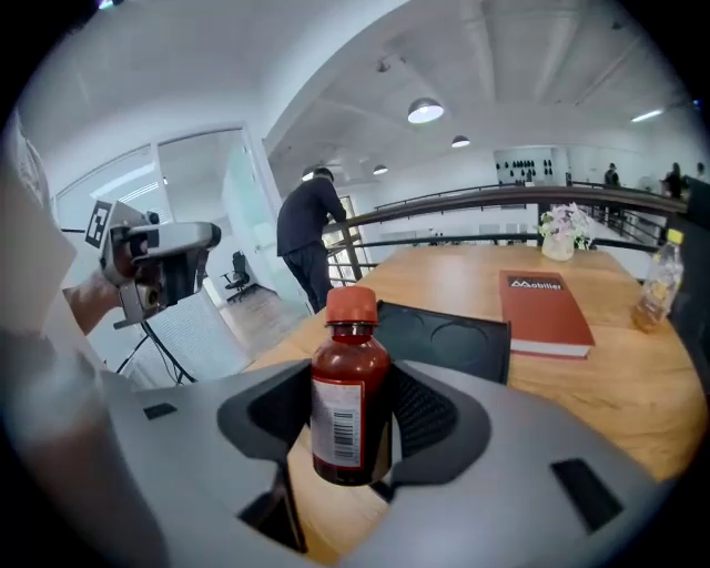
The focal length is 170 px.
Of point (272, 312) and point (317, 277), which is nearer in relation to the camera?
point (317, 277)

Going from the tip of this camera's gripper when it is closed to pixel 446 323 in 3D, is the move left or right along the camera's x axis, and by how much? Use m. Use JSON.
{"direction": "right", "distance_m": 0.151}

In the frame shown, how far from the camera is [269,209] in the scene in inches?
60.94

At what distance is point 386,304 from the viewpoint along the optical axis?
345 millimetres

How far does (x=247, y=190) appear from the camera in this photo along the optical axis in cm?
164.7

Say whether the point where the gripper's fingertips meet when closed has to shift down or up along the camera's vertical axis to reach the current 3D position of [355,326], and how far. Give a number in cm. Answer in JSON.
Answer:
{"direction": "up", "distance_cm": 2.7}

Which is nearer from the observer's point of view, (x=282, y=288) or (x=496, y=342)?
(x=496, y=342)

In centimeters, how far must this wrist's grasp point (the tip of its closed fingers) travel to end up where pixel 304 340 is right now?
36.4

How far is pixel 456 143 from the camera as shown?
3.33 metres

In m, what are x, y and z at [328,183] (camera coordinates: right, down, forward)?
(-0.225, -0.737, 1.160)

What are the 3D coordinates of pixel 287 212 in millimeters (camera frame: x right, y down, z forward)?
(-523, -504, 1138)

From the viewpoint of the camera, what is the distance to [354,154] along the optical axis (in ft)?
13.83

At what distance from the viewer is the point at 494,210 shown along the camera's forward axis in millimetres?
4169

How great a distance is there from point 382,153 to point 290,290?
571.8 cm

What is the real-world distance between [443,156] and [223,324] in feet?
22.73

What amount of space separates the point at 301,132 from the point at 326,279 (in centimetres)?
403.8

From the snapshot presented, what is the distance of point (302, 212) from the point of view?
3.720ft

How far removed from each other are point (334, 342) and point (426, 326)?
0.21m

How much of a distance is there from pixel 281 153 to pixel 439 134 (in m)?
4.74

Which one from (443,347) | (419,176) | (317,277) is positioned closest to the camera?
(443,347)

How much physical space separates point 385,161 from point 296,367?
6.86 metres

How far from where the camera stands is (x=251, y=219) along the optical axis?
6.434 ft

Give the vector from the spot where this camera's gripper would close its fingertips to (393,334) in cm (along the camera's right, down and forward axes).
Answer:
(6.5, 3.8, 16.5)

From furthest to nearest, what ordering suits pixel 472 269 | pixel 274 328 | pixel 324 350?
pixel 274 328
pixel 472 269
pixel 324 350

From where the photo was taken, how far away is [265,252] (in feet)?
6.97

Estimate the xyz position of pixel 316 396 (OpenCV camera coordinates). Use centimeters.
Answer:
(-2.4, 6.6, 8.2)

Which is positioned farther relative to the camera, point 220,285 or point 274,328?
point 220,285
